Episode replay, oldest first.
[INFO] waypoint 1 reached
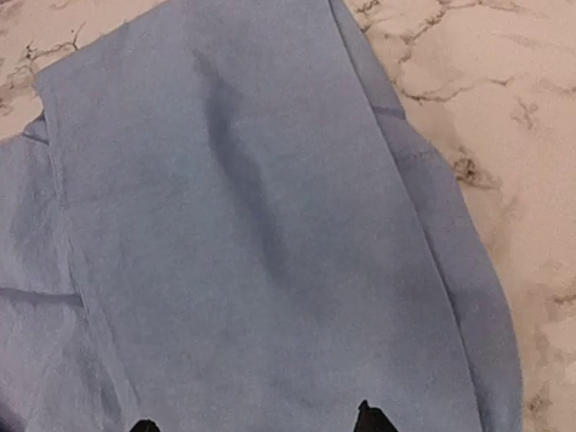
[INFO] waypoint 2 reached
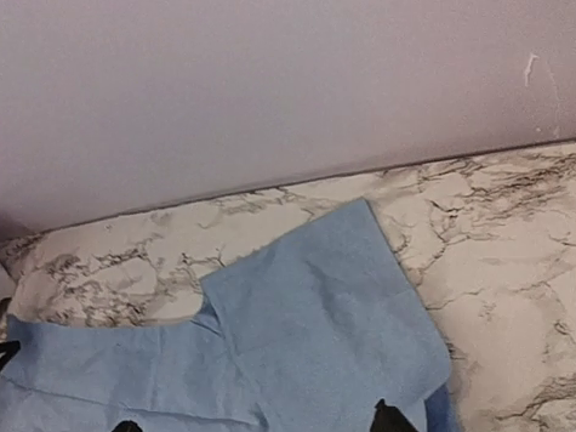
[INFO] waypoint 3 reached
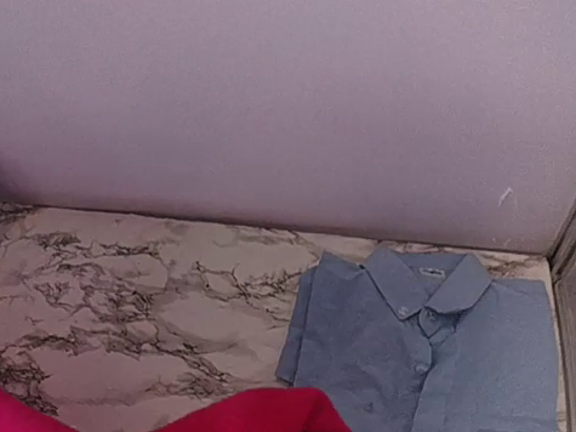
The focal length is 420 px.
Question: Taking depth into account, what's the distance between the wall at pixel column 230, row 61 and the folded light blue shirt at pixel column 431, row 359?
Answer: 36.1 centimeters

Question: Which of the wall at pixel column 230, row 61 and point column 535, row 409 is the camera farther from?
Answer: The wall at pixel column 230, row 61

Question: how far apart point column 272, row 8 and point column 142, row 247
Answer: 37.0 centimeters

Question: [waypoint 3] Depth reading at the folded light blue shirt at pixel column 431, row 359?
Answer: 38.1 centimeters

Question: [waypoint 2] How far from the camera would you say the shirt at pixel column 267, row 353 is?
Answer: 34.9 centimeters

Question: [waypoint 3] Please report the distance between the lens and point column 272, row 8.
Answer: 36.2 centimeters

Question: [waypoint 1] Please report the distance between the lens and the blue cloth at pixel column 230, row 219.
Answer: 17.1 centimeters

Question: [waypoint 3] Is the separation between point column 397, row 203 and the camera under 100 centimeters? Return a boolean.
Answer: True

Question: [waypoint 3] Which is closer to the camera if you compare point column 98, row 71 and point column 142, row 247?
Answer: Point column 98, row 71

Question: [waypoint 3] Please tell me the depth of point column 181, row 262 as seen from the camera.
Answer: 54.0 centimeters

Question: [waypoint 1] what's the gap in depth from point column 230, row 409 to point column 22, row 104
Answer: 7.9 centimeters

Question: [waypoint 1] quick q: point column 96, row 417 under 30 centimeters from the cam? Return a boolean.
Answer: True

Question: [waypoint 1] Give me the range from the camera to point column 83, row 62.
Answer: 21.2 centimeters

